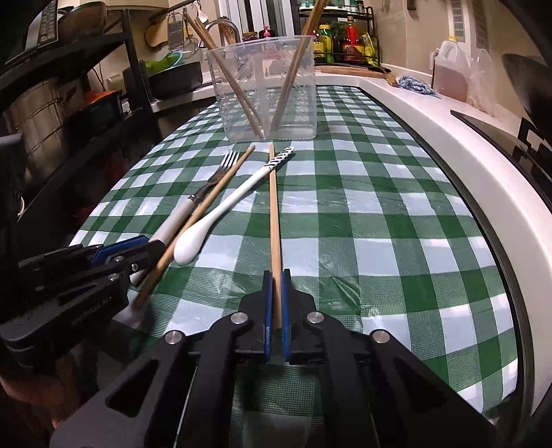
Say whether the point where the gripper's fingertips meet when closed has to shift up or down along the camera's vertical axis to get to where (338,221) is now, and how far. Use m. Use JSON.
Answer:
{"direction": "up", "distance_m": 0.040}

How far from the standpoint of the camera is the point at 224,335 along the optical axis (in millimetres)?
69

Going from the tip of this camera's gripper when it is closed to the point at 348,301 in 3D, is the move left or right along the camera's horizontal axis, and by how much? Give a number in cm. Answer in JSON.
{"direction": "right", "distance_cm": 4.3}

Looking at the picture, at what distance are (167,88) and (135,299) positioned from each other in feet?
2.503

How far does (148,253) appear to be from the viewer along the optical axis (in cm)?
13.8

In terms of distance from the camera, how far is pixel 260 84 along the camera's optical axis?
24.0 cm

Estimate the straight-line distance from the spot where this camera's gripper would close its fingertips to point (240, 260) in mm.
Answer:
35

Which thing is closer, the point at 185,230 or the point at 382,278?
the point at 382,278

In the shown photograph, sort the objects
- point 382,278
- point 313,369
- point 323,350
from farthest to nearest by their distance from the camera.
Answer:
point 382,278
point 313,369
point 323,350

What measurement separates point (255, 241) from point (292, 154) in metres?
0.142

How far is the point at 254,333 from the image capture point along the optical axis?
7.4cm

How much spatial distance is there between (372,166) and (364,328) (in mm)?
182

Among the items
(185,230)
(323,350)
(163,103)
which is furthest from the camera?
(163,103)

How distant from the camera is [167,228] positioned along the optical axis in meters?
0.168

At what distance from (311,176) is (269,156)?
69mm

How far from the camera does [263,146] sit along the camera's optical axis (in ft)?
0.915

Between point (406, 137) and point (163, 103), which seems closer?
point (406, 137)

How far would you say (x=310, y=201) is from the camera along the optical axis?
0.610ft

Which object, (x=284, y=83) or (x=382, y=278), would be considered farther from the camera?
(x=284, y=83)

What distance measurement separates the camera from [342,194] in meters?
0.187

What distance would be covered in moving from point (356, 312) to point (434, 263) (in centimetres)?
7.6

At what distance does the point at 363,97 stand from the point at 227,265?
593 mm

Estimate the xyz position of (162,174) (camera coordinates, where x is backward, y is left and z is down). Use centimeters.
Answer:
(-26.5, 16.1, -7.3)

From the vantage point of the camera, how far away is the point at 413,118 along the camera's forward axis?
254 millimetres

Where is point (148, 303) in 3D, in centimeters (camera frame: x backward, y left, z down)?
(-12.5, 9.2, 5.6)

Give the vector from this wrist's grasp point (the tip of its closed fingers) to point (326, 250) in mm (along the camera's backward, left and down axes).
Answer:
(-18, -35, -19)

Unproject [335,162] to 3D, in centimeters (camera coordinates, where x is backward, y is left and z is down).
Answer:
(-23.0, -6.8, -7.3)
